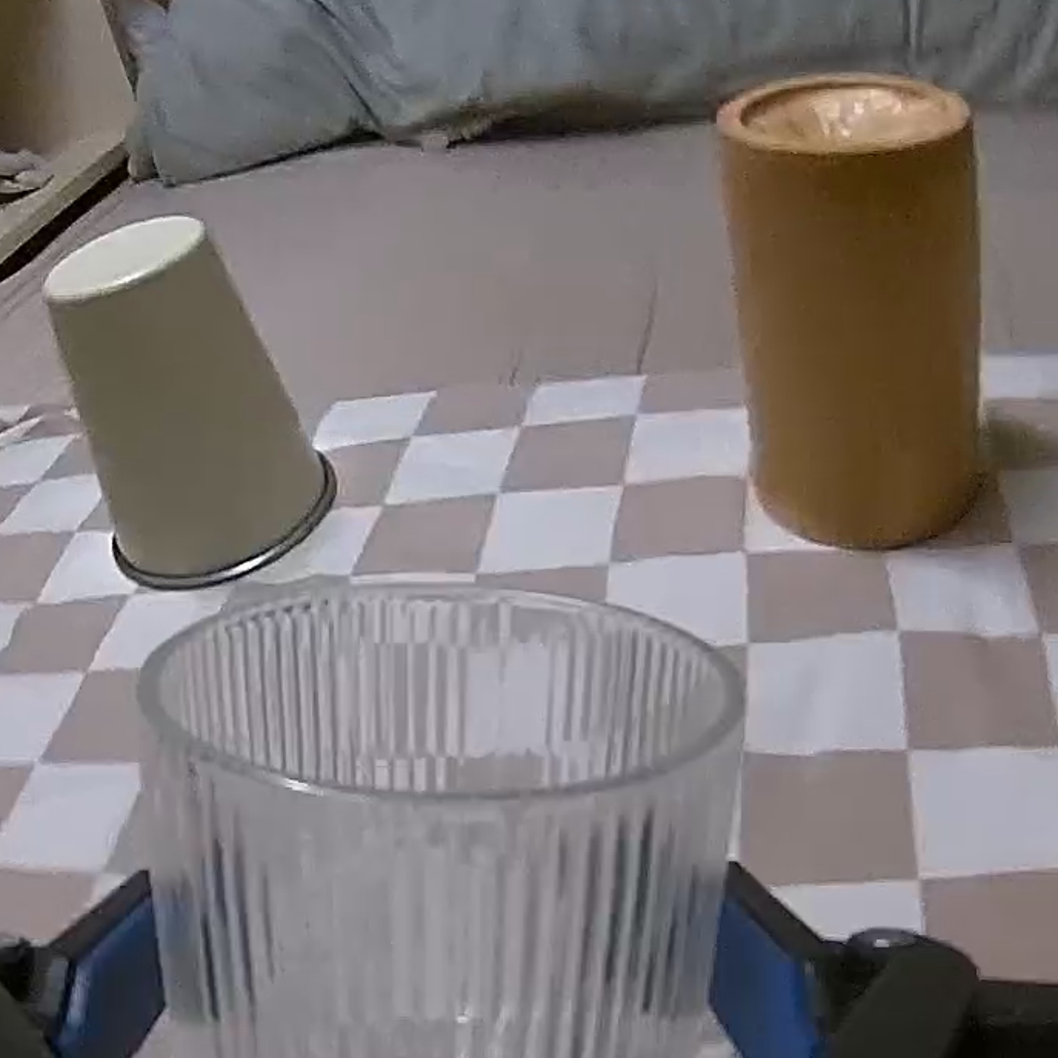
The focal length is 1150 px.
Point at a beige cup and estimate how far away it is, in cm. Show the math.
Position in the image: (211, 475)
Endpoints: (84, 246), (252, 569)
Span in the image = √((252 − 84)² + (569 − 246)²) = 364 px
Actual span ≈ 12.1 cm
Distance = focal length × actual span / span in the image = 1150 × 12.1 / 364 = 38.2 cm
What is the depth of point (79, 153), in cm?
102.2
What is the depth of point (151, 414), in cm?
35.2
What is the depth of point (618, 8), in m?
0.81
